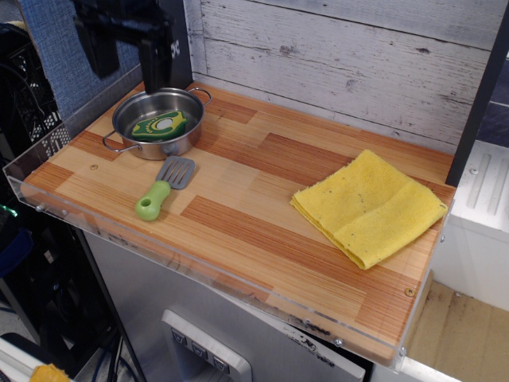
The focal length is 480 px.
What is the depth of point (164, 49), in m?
0.38
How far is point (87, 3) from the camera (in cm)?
39.1
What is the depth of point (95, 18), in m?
0.41
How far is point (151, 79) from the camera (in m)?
0.40
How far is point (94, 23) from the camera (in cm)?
40.5
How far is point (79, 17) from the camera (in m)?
0.41
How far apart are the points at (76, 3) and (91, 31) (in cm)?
2.4
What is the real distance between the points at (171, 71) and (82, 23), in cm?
8.1
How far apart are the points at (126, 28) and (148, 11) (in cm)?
3.0
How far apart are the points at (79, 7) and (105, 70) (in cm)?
5.5
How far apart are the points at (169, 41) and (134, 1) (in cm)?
4.1
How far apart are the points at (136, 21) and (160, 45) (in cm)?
2.5
